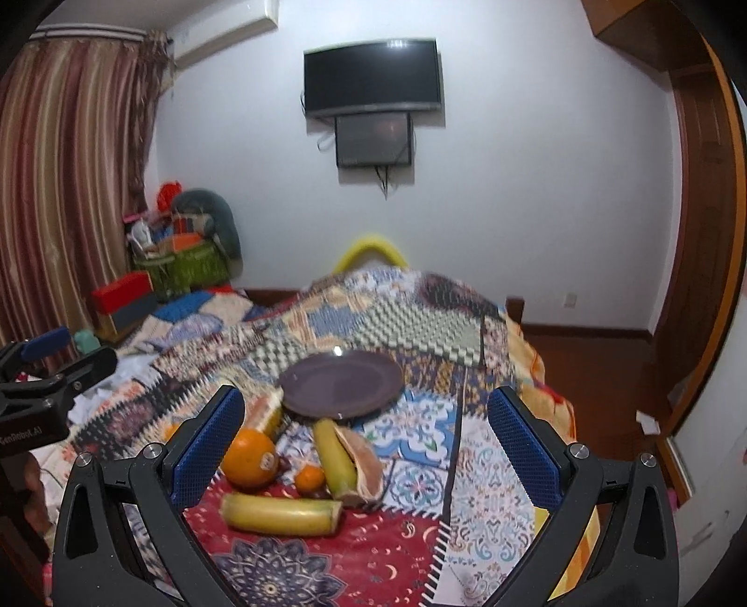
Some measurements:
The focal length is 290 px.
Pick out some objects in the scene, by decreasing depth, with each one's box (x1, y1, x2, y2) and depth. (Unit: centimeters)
green bag: [134, 241, 229, 302], 142.1 cm
small black monitor: [335, 112, 412, 168], 127.4 cm
black flat-screen television: [304, 39, 442, 117], 110.4 cm
dark purple plate: [279, 348, 404, 420], 43.6 cm
orange fruit: [294, 465, 326, 495], 25.0 cm
orange fruit: [221, 428, 279, 490], 24.4 cm

